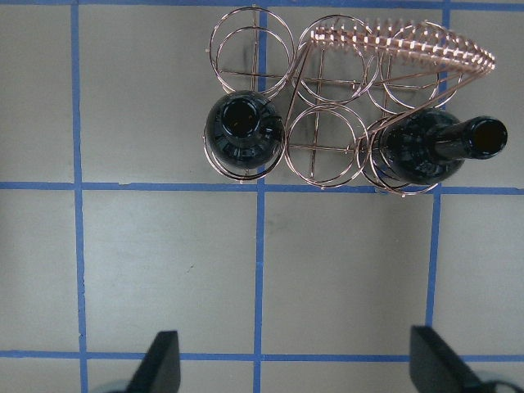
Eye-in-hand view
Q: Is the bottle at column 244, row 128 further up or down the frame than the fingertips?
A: In the frame, the bottle at column 244, row 128 appears further up.
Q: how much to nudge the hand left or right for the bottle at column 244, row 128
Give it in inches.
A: Roughly 1.0 inches left.
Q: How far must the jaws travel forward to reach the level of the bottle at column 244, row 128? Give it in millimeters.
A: About 99 millimeters along the axis.
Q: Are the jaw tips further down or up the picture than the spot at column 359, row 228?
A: In the picture, the jaw tips appear further down.
